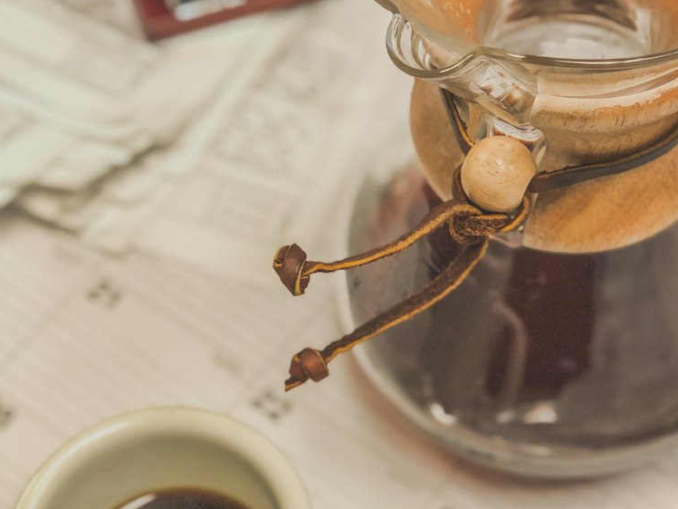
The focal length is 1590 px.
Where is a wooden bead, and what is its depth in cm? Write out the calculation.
Pixel: (497, 173)
Edge pixels: (482, 209), (512, 138)
Apparent size = sqrt((512 - 482)^2 + (209 - 138)^2) = 77 px
Real size: about 2.0 cm
Distance = focal length * real size / apparent size = 1590 * 2.0 / 77 = 41.3 cm
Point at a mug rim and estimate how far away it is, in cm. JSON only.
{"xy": [116, 441], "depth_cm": 44.0}
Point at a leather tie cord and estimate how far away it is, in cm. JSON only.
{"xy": [462, 234], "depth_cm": 41.9}
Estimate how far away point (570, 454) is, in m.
0.50
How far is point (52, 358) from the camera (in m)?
0.56
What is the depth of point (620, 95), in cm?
40.9
